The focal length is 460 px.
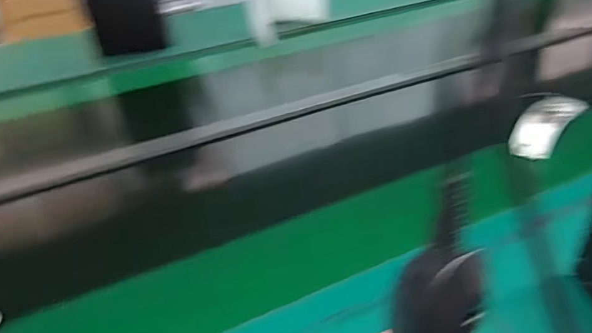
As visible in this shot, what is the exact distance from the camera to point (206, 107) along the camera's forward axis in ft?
5.421

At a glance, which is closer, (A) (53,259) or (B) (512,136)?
(B) (512,136)

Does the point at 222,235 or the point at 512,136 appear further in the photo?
the point at 222,235

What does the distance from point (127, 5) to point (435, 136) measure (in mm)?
817

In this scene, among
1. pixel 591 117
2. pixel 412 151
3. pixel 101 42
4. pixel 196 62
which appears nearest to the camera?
pixel 591 117

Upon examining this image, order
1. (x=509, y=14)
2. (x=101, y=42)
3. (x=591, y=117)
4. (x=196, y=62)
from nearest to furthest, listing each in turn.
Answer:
(x=591, y=117) → (x=101, y=42) → (x=196, y=62) → (x=509, y=14)

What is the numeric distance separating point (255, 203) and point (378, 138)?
0.379 meters

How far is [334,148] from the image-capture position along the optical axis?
1157 mm

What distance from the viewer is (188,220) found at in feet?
4.114

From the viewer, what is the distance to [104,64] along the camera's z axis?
3.953ft

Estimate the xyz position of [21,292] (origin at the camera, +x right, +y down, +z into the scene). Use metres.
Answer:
(-0.810, 0.373, 1.397)

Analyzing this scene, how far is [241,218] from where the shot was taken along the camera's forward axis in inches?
48.88

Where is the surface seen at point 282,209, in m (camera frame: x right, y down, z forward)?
(-0.035, 0.115, 1.232)

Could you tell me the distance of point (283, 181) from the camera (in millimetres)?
1215

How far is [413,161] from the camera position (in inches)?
41.58

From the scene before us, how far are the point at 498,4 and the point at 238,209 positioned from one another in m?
1.180

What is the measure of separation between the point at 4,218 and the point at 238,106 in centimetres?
77.9

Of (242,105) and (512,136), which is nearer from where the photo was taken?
(512,136)

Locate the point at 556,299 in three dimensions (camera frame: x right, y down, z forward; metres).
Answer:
(0.267, 0.136, 0.457)

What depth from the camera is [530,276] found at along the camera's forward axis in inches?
18.61

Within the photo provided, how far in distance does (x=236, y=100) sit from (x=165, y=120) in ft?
1.039

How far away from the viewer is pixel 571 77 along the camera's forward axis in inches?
66.01

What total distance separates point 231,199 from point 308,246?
2.220 ft
